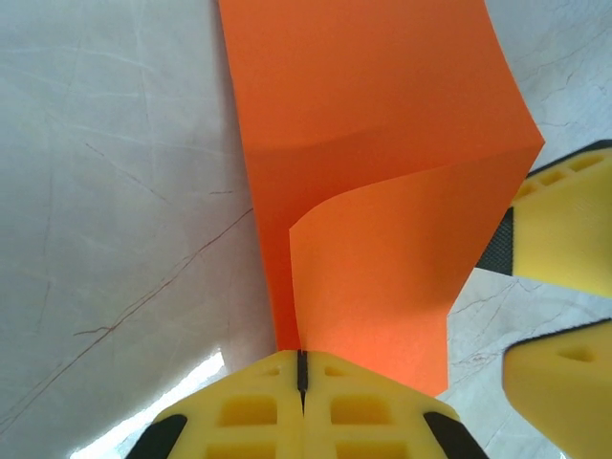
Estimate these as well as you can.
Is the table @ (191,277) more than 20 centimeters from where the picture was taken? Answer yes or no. no
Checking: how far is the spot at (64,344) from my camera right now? 8.6 centimeters
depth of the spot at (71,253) 8.6 centimeters
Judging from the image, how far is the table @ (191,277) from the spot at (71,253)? 2.9 centimeters
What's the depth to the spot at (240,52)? 10.4 centimeters
